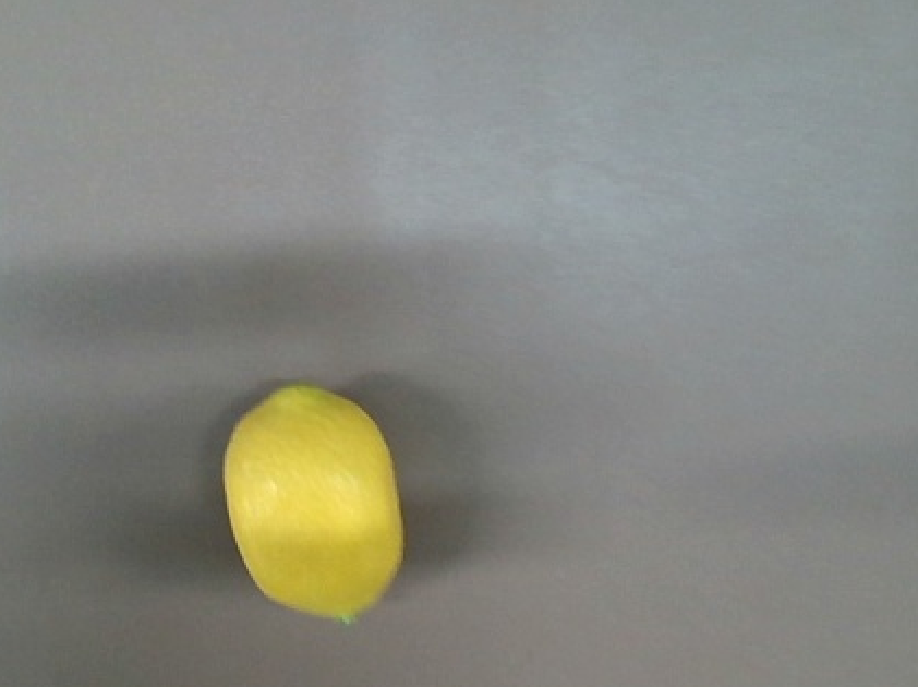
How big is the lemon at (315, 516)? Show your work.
Real size ≈ 8.4 cm
Edge pixels: (293, 384), (332, 619)
Apparent size = sqrt((332 - 293)^2 + (619 - 384)^2) = 238 px
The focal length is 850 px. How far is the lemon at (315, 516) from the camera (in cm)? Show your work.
Depth = focal length * real size / apparent size = 850 * 8.4 / 238 = 30.0 cm
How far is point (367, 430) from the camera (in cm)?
29.7
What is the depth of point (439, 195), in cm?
30.7
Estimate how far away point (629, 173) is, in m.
0.304
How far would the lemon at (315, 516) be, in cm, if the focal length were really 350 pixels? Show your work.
Depth = focal length * real size / apparent size = 350 * 8.4 / 238 = 12.4 cm
